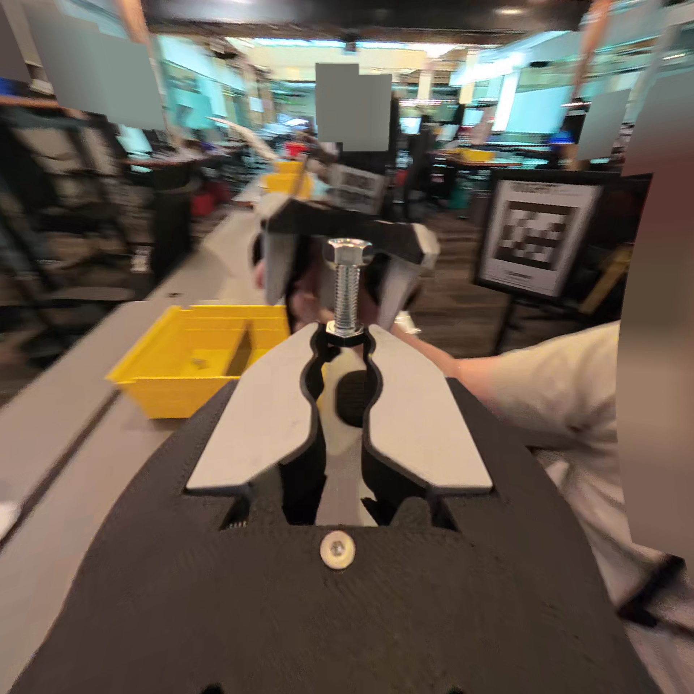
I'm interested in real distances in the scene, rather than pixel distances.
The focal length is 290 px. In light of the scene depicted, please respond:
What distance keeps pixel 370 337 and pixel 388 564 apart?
79mm

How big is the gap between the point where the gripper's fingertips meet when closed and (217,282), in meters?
0.966

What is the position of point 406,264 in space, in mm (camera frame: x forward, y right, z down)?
(156, 32, -44)

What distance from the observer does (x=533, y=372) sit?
0.344 metres

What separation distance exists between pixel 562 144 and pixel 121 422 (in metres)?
5.756

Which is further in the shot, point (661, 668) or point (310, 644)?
point (661, 668)

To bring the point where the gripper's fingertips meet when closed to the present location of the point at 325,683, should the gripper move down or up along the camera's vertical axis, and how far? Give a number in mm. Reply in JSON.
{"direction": "down", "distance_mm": 52}

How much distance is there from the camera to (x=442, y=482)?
0.064 meters

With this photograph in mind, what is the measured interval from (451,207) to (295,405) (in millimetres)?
5434

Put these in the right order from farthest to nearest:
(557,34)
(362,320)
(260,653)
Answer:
(557,34)
(362,320)
(260,653)

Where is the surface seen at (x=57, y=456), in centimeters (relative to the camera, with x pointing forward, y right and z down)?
(42.6, -42.3, 16.0)

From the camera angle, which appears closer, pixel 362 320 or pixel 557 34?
pixel 362 320

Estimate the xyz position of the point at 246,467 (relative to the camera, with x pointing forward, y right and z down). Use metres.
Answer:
(0.067, -0.023, 0.028)

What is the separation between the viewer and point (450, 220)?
4232 millimetres

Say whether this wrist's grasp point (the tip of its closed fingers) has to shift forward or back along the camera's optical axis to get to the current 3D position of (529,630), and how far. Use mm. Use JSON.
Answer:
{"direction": "back", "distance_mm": 103}

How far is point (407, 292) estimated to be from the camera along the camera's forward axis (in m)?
0.154

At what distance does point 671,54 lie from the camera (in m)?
4.258

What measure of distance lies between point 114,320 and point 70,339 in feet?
4.639

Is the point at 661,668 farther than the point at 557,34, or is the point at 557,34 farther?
the point at 557,34

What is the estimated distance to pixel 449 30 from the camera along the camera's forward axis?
15.293 ft

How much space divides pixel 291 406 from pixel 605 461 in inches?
15.37

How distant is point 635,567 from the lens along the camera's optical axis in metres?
0.283

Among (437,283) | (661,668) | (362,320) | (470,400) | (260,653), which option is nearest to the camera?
(260,653)

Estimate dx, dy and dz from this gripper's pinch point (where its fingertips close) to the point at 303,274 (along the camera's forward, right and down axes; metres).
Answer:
(0.059, -0.030, -0.041)

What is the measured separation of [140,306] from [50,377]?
10.98 inches

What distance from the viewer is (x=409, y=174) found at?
2032mm

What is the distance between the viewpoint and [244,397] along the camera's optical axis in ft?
0.286
